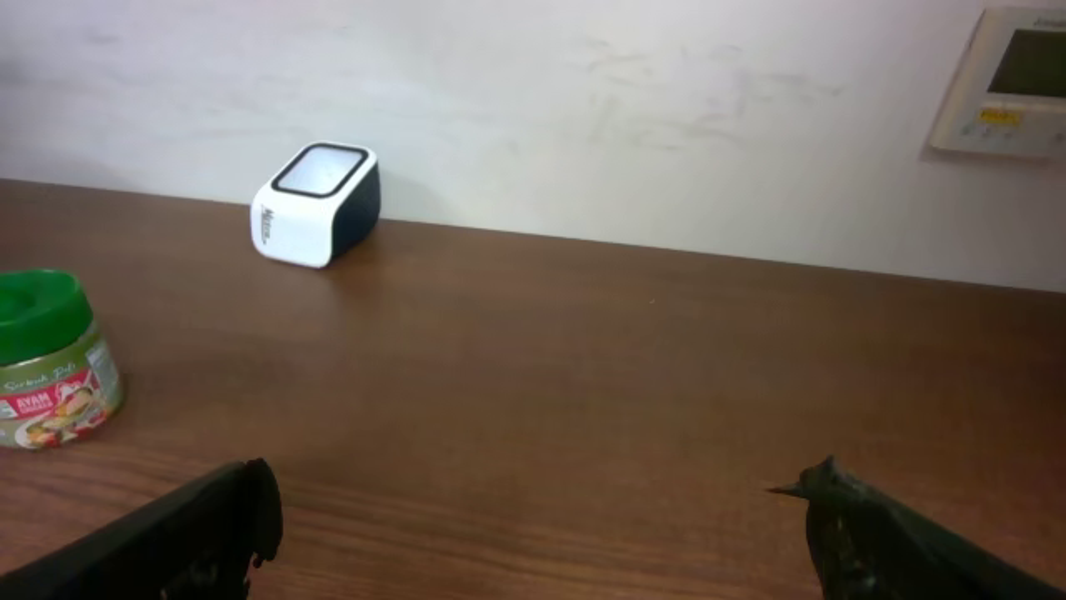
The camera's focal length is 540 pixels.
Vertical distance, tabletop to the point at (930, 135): 6 in.
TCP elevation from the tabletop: 7 in.
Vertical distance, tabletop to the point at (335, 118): 4 in.
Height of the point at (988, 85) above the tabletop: 8 in.
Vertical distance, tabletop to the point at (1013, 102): 8 in.
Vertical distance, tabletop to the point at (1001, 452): 0 in.
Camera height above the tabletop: 10 in.
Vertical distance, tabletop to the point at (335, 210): 2 in.
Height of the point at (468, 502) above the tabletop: 0 in.
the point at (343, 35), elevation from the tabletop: 8 in.
